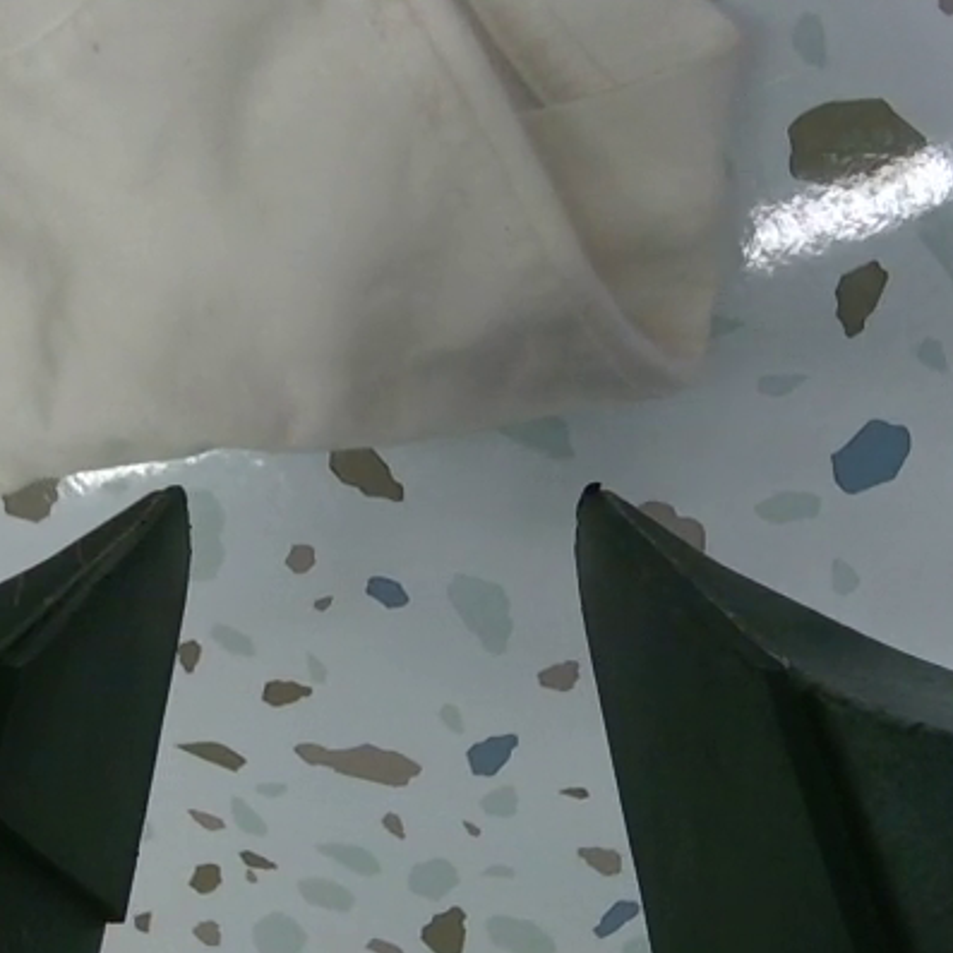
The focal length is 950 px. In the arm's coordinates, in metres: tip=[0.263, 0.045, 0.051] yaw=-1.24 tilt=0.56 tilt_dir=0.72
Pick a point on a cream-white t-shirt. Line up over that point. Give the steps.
Cream-white t-shirt: at (138, 135)
Going straight down, the gripper lands at: (433, 417)
Error right in the image ≈ -0.058 m
Error up in the image ≈ 0.053 m
Image right, in the arm's axes = (cos(yaw), sin(yaw)) = (cos(-1.24), sin(-1.24)) = (0.325, -0.946)
Image up, in the arm's axes = (-sin(yaw), cos(yaw)) = (0.946, 0.325)
Move = error right × image right + error up × image up = -0.058 × (0.325, -0.946) + 0.053 × (0.946, 0.325) = (0.031, 0.072) m
Goal = tip + move = (0.263, 0.045) + (0.031, 0.072) = (0.294, 0.117) m
Distance to move = √(0.031² + 0.072²) = 0.078 m
Lined up to begin with (within 0.02 m)? 0.078 ≥ 0.02, so no
